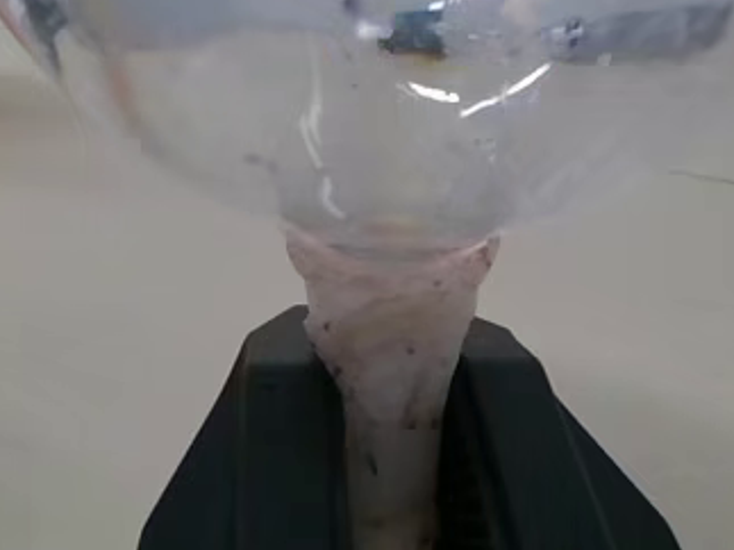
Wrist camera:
### What distance is the surface at <287, 432> from the camera at?
The surface at <287, 432> sits about 69 millimetres away.

### What distance is the surface at <466, 487> from the camera at?
The surface at <466, 487> sits about 71 millimetres away.

### What distance is the surface at <267, 412> from the camera at?
The surface at <267, 412> sits about 71 millimetres away.

### What distance is the surface at <289, 473> from the camera at?
The surface at <289, 473> sits about 65 millimetres away.

